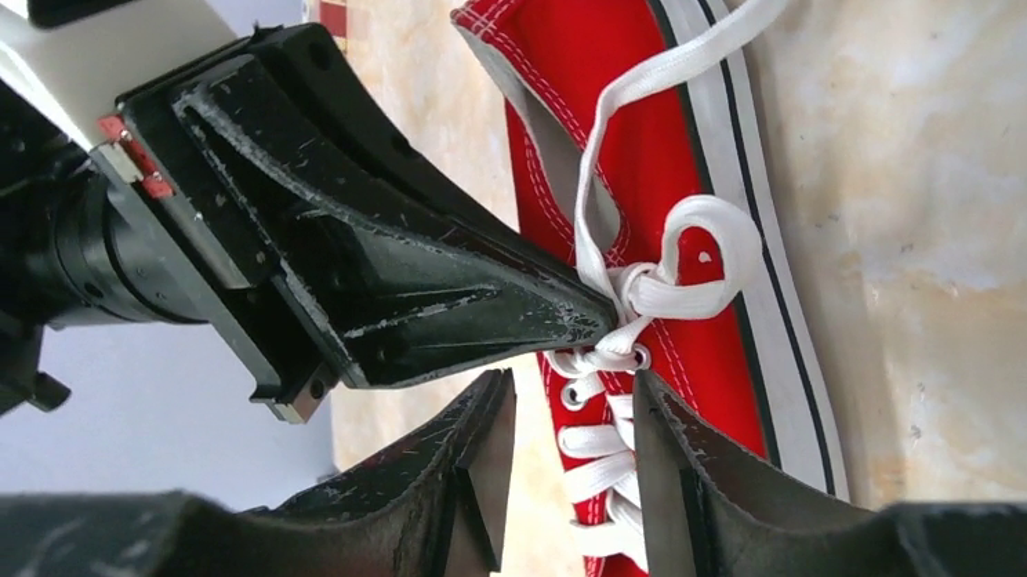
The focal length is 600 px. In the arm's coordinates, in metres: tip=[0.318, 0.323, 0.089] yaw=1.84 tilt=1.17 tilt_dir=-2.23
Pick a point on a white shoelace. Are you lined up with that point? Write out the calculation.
White shoelace: at (643, 289)
Going straight down, the gripper lands at: (756, 356)
Error right in the picture ≈ 0.009 m (measured parallel to the ground, though from here the point appears left of the landing spot)
Error up in the picture ≈ 0.022 m
Picture right, in the arm's axes = (cos(yaw), sin(yaw)) = (cos(1.84), sin(1.84)) = (-0.266, 0.964)
Picture up, in the arm's axes = (-sin(yaw), cos(yaw)) = (-0.964, -0.266)
Move = error right * picture right + error up * picture up = 0.009 * (-0.266, 0.964) + 0.022 * (-0.964, -0.266) = (-0.024, 0.003) m
Goal = tip + move = (0.318, 0.323) + (-0.024, 0.003) = (0.294, 0.326) m
Distance to move = sqrt((-0.024)^2 + 0.003^2) = 0.024 m
Lined up (within 0.02 m)? 0.024 >= 0.02, so no
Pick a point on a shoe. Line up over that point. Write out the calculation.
Shoe: at (643, 196)
Going straight down, the gripper lands at: (756, 356)
Error right in the picture ≈ 0.003 m
Error up in the picture ≈ 0.047 m
Picture right, in the arm's axes = (cos(yaw), sin(yaw)) = (cos(1.84), sin(1.84)) = (-0.266, 0.964)
Picture up, in the arm's axes = (-sin(yaw), cos(yaw)) = (-0.964, -0.266)
Move = error right * picture right + error up * picture up = 0.003 * (-0.266, 0.964) + 0.047 * (-0.964, -0.266) = (-0.046, -0.010) m
Goal = tip + move = (0.318, 0.323) + (-0.046, -0.010) = (0.272, 0.313) m
Distance to move = sqrt((-0.046)^2 + (-0.010)^2) = 0.047 m
Lined up before the move (within 0.02 m)? 0.047 >= 0.02, so no
